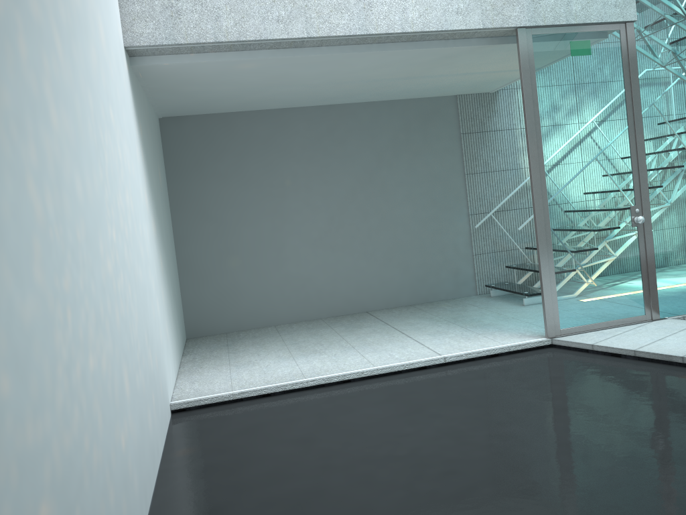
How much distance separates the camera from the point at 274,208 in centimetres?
552

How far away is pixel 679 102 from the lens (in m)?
4.12

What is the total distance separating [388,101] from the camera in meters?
5.73

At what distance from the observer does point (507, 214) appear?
237 inches

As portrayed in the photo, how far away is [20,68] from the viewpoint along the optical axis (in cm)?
132

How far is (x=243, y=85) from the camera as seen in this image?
4.42m

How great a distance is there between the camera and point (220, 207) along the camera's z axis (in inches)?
213

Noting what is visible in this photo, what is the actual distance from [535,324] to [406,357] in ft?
3.80

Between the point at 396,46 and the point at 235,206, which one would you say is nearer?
the point at 396,46

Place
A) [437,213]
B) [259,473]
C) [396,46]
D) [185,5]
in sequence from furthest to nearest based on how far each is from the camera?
[437,213], [396,46], [185,5], [259,473]

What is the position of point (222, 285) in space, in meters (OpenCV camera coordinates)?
(-1.10, 0.44, 5.44)

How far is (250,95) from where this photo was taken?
4.80 metres

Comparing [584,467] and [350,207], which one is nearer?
[584,467]

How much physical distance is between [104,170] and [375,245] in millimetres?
3723

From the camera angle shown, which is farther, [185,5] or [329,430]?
[185,5]

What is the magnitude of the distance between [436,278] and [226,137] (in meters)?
2.43

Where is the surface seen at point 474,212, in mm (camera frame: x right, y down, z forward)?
(1315, -246, 5929)

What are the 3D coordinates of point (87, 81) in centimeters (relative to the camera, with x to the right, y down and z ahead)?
(-90, -55, 210)

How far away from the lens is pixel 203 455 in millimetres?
2762

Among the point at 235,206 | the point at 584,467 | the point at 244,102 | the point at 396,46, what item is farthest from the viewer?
the point at 235,206

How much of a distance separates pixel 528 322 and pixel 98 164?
11.2 ft

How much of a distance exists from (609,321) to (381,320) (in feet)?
6.18

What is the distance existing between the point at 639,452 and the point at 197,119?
4365 millimetres
